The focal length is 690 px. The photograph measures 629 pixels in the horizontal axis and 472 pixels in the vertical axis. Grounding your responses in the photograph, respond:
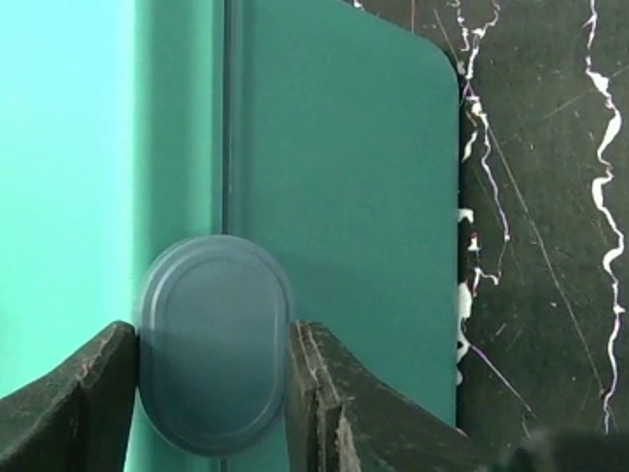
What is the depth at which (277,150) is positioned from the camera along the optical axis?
183mm

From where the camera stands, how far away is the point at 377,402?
95 mm

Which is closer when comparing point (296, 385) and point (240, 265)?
point (296, 385)

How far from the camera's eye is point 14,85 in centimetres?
18.4

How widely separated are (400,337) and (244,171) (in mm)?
89

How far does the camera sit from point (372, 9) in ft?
0.973

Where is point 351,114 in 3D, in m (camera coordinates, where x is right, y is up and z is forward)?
(0.011, 0.036, 0.210)

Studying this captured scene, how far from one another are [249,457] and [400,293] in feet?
0.268

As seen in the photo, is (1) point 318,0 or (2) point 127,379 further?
(1) point 318,0

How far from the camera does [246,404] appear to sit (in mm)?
148

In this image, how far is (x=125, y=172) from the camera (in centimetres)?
15.3

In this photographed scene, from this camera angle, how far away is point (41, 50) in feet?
0.575

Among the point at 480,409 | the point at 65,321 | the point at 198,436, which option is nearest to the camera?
the point at 198,436

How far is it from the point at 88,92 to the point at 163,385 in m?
0.072

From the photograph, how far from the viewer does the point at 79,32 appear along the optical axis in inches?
6.45

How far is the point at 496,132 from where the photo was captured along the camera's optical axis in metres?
0.260

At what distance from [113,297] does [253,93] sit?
6.2 cm

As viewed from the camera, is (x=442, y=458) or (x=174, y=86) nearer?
(x=442, y=458)

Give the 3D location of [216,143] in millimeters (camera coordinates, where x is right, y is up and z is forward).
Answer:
(-24, 22, 163)

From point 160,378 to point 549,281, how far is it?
0.506ft

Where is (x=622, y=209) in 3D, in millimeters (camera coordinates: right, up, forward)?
(98, 8, 231)

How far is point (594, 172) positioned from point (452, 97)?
5.7 cm

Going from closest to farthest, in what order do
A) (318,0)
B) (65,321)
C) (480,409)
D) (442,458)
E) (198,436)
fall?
1. (442,458)
2. (198,436)
3. (65,321)
4. (318,0)
5. (480,409)
